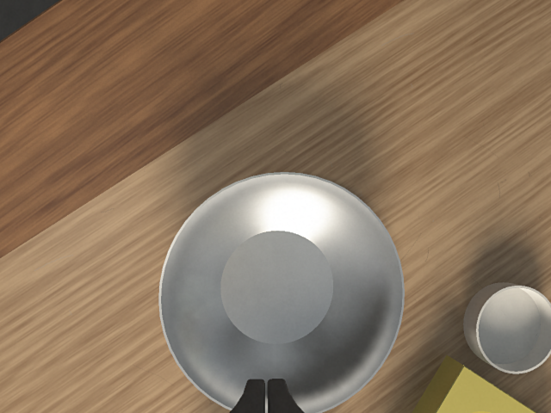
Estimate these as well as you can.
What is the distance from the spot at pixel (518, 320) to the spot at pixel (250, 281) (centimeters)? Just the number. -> 18.0
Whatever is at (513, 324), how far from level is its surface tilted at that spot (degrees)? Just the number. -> 0
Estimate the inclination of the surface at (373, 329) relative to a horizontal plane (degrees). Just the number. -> 47
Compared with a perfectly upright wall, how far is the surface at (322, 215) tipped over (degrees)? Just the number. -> 51
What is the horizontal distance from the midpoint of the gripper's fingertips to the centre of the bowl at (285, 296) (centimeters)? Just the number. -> 2.6
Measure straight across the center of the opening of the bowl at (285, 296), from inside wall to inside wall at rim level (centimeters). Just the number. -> 13.5
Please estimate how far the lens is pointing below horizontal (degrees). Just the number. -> 83
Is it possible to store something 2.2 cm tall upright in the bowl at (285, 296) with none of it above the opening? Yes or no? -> Yes.
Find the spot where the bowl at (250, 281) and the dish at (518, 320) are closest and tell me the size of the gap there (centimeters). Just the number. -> 6.0
